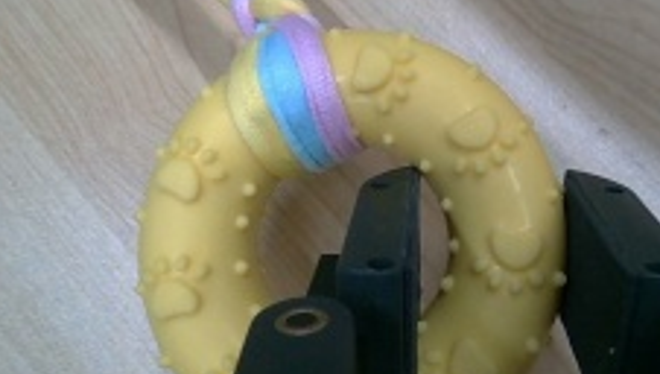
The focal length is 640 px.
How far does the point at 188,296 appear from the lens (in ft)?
0.314

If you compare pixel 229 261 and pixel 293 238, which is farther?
pixel 293 238

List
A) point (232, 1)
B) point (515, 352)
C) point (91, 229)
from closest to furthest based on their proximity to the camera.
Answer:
point (515, 352) < point (232, 1) < point (91, 229)

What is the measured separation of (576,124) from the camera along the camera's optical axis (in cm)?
12.3

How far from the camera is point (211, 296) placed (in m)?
0.096

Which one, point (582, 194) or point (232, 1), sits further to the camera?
point (232, 1)

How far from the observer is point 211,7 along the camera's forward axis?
149mm

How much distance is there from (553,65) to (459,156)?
0.051 meters

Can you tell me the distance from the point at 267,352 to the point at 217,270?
31 millimetres

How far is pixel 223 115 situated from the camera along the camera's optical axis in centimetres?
9.8

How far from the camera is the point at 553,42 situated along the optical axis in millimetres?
129

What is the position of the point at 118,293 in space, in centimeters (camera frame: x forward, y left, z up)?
(13.5, 4.1, -2.1)

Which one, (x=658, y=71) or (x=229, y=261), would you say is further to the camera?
(x=658, y=71)

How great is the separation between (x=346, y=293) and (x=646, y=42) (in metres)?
0.092

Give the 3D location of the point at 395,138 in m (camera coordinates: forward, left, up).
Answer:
(0.095, -0.010, 0.007)

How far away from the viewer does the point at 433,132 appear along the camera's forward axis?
0.299ft

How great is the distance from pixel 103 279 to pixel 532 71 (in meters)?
0.097

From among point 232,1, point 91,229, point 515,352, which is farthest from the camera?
point 91,229

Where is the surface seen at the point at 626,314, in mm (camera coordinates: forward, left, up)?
(69, -34, -15)

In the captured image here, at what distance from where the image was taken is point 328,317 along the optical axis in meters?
0.072

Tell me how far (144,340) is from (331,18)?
0.252ft

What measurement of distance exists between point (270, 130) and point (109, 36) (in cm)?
7.3

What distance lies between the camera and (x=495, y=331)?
0.282 feet
